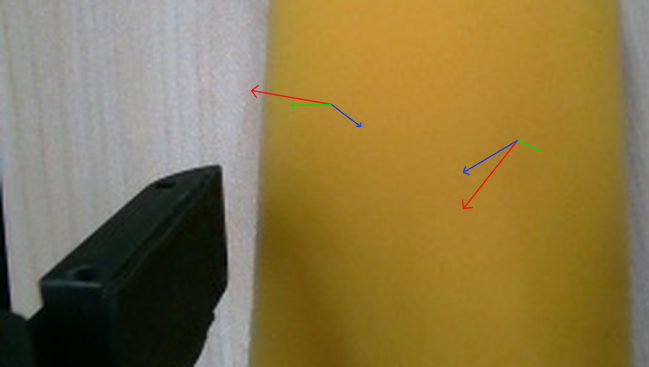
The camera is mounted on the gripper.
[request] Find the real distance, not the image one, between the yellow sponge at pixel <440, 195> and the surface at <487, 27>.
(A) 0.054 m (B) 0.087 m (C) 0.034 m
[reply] C
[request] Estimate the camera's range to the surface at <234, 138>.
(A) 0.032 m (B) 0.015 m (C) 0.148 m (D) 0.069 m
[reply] C
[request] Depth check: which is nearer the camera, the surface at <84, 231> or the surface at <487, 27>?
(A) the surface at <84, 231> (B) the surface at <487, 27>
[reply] B
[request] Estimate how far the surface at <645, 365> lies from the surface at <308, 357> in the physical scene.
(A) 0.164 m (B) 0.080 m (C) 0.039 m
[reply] B
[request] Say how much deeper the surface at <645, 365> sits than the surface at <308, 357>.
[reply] 0.020 m.
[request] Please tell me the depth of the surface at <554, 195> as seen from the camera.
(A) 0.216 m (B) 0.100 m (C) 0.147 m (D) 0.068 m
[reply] B
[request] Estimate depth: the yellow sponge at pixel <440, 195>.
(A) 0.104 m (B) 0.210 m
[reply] A
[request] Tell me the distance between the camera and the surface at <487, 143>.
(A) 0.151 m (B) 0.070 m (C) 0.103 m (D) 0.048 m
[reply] C
